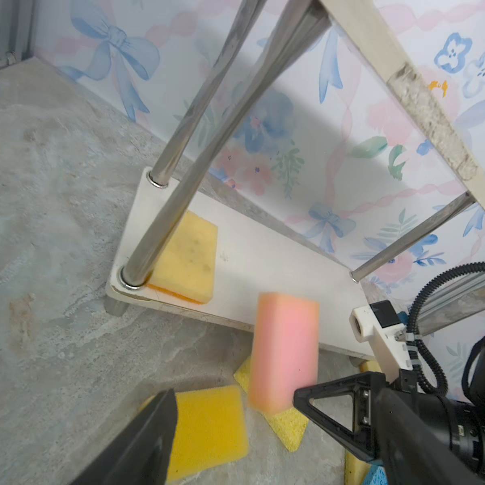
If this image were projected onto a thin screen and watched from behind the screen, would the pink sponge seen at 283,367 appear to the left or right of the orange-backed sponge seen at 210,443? left
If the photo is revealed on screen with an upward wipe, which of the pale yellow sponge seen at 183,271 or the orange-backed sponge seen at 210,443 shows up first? the orange-backed sponge
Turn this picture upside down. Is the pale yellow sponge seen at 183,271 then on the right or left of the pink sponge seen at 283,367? right
